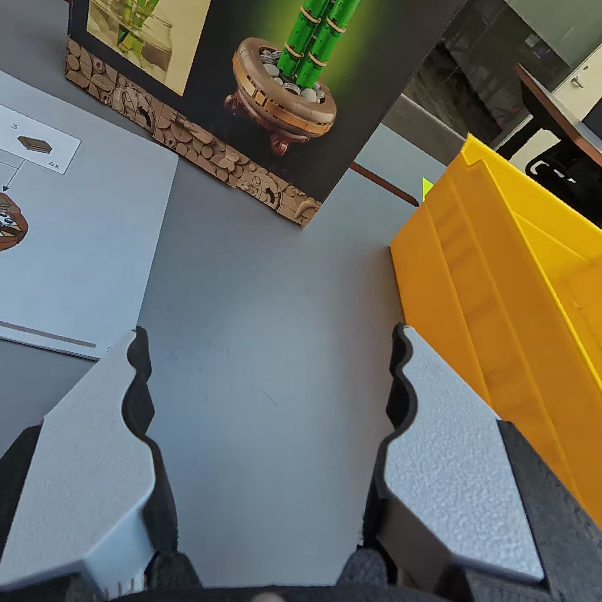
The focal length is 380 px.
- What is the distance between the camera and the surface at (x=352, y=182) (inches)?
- 16.3 inches from the camera.
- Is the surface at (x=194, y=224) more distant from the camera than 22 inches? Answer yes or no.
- No.
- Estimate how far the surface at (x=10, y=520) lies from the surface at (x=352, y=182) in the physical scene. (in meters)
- I'd say 0.402 meters.
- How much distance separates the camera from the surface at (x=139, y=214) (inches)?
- Maybe 8.9 inches.
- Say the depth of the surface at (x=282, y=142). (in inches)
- Maybe 10.6 inches.
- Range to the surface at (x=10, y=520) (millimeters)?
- The depth is 58 millimeters.
